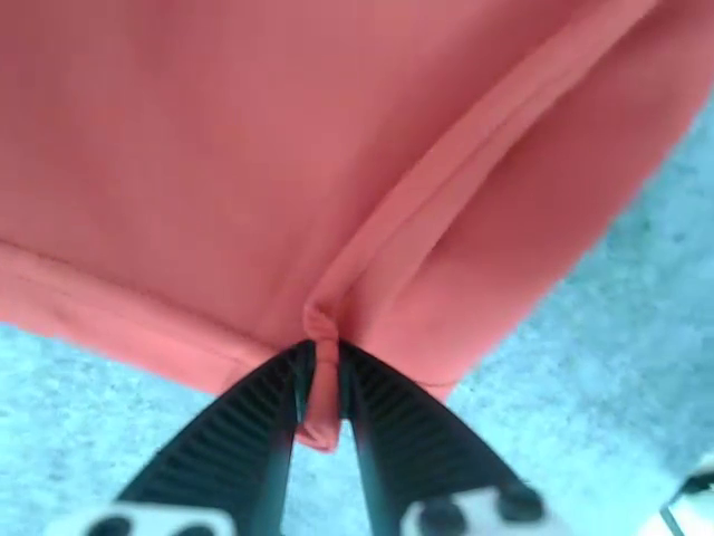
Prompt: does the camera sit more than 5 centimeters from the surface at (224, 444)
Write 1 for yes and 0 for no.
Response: 1

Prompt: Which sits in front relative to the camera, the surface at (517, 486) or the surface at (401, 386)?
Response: surface at (517, 486)

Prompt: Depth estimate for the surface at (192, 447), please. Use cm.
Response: 9.2

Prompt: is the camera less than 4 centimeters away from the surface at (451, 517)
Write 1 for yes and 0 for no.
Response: 0

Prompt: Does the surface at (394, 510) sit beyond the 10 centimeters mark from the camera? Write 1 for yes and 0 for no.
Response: 0

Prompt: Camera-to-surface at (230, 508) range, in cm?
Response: 8.0

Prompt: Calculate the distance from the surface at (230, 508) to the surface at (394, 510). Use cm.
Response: 2.6

